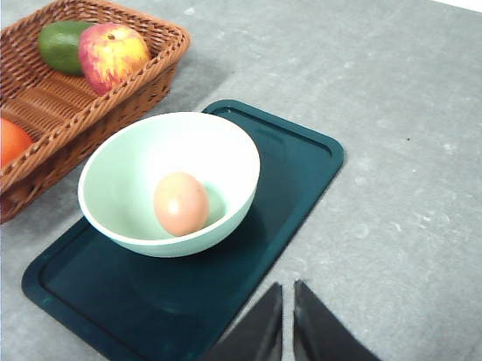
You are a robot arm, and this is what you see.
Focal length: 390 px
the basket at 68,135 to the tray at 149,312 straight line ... 0.166 meters
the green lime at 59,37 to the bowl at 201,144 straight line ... 0.227 meters
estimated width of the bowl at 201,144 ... 0.128 meters
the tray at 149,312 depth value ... 0.293 meters
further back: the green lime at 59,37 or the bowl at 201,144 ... The green lime
